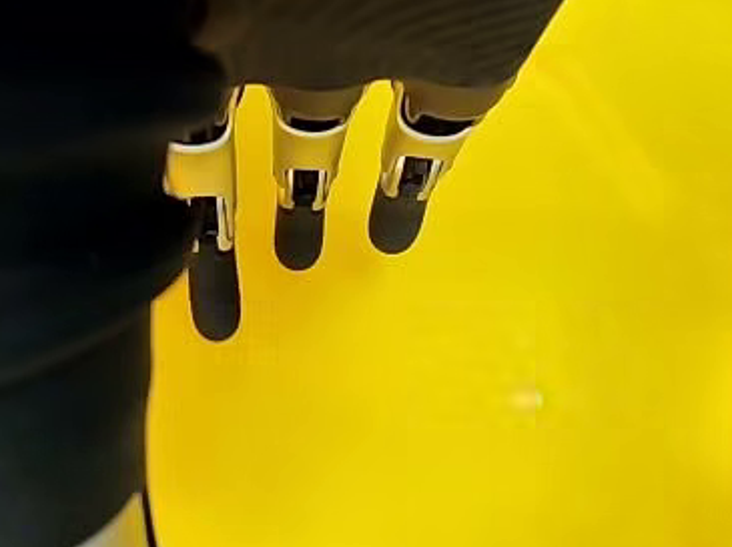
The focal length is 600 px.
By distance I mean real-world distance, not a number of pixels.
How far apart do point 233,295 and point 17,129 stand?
120mm

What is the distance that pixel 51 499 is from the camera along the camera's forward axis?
0.192 ft

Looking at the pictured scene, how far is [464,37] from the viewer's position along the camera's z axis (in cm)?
8.0

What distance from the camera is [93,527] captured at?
0.06 m

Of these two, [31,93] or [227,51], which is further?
[227,51]

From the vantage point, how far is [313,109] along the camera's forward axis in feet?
0.36

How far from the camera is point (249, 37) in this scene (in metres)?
0.07

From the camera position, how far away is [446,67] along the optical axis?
8.7cm

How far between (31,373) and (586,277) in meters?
0.23

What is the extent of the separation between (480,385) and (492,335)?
0.02 metres

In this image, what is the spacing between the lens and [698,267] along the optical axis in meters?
0.28

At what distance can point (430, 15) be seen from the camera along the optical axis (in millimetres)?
74

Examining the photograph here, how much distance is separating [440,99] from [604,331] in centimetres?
17.6

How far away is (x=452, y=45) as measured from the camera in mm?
81

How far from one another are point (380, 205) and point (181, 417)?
0.09 m

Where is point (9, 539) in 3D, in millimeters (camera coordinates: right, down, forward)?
(-37, 28, 57)

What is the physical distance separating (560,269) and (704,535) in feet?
0.41

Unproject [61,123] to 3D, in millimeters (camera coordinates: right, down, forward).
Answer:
(-24, -12, 45)

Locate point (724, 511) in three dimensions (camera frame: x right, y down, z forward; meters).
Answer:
(0.146, 0.099, 0.276)
